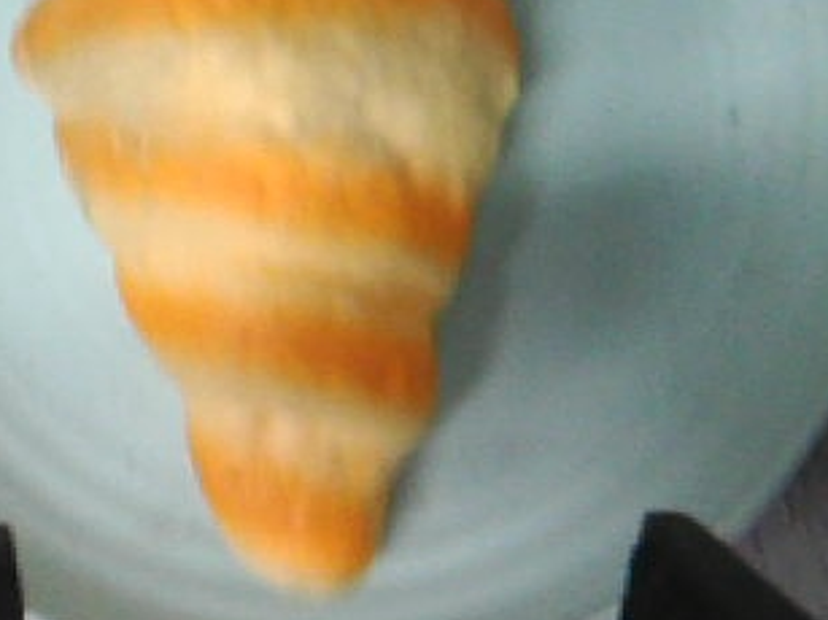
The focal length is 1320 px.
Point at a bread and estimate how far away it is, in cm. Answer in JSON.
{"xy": [268, 52], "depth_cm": 19.9}
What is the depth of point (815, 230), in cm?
22.9
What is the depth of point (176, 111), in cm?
20.3
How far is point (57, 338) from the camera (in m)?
0.246
